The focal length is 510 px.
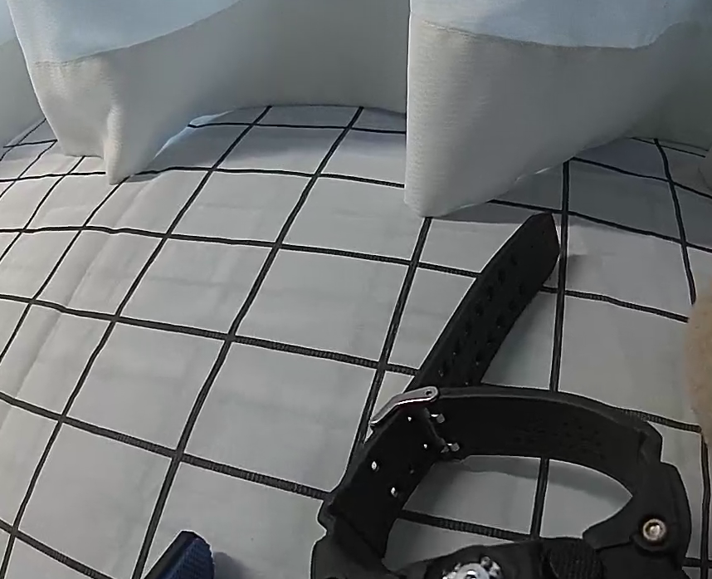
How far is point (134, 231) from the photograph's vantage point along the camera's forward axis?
19.3 cm

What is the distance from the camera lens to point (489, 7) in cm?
12.3

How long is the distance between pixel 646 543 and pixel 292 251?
0.139 meters

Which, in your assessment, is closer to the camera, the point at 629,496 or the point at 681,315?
the point at 629,496

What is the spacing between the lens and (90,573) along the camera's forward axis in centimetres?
10.7

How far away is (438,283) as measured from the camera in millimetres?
157

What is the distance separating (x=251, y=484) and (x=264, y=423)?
0.018 meters

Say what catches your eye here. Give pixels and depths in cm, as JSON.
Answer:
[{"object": "gridded sheet", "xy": [84, 370], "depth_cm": 15.1}, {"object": "black watch", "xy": [494, 561], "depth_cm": 6.0}]

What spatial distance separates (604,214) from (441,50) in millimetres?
88

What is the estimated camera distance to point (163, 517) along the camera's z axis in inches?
4.60

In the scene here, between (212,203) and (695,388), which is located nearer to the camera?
(695,388)

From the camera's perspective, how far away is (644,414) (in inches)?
4.73

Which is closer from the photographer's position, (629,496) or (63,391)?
(629,496)

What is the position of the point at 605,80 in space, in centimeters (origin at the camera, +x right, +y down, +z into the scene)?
(8.0, -7.6, 14.9)

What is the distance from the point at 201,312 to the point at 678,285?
0.524 ft

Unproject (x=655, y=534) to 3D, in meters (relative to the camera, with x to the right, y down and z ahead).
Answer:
(0.048, 0.038, 0.064)

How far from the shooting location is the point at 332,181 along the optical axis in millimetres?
196

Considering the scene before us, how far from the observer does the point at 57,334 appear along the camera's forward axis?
0.164 meters
